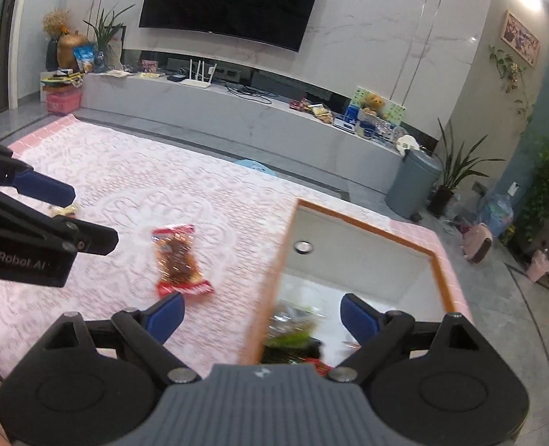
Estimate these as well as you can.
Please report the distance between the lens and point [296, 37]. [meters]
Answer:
Point [296, 37] sits about 1.4 m away.
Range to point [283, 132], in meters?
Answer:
1.7 m or so.
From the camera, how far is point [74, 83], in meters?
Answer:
It's about 1.5 m away.
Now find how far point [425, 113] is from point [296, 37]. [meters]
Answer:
approx 1.0 m
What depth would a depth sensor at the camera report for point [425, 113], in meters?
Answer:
Roughly 1.6 m.
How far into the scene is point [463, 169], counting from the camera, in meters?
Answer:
Point [463, 169] sits about 1.7 m away.
